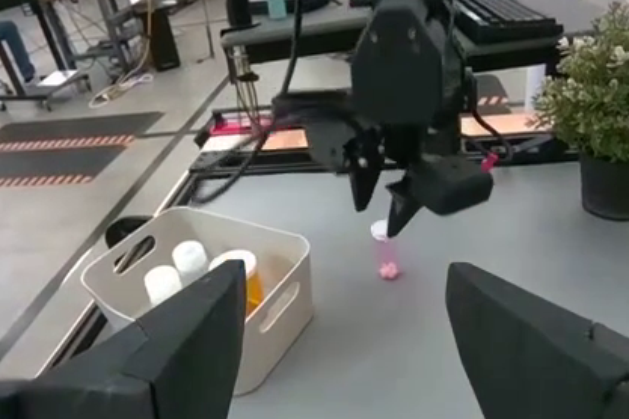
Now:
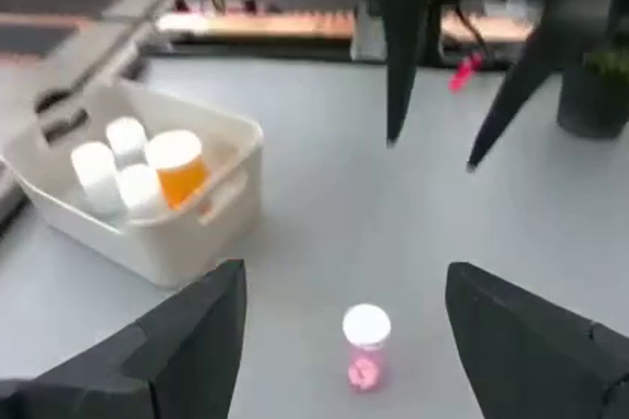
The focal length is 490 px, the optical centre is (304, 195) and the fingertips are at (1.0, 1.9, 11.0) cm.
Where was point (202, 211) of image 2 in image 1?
[262, 320]
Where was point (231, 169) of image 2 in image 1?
[284, 280]
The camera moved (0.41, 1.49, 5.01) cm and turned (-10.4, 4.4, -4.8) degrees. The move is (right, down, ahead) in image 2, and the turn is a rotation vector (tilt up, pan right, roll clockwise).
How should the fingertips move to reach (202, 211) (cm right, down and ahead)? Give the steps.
Same point in image 1: (262, 320)
Lens distortion: small
With the camera's turn undone = (262, 320) rotated by (10.4, -4.4, 4.8) degrees = (219, 224)
Disparity in x = 219 - 202 = 17 px
Pixels from centre = 219 - 304 = -85 px
Depth = (focal length * move right - pixels from centre * move ahead) / disparity = (490 * 0.41 - (-85) * 5.01) / 17 = (200.9 - (-425.85)) / 17 = 626.75 / 17 = 36.9 cm
Right of the camera = (x - centre x) * depth / focal length = (202 - 304) * 36.9 / 490 = -7.7 cm
Down from the camera = (y - centre y) * depth / focal length = (211 - 195) * 36.9 / 490 = 1.2 cm
From the fingertips = (right, down, depth) - fingertips = (-7.7, 1.2, 36.9) - (1.0, 1.9, 11.0) = (-8.7, -0.7, 25.9) cm
Between the fingers? no
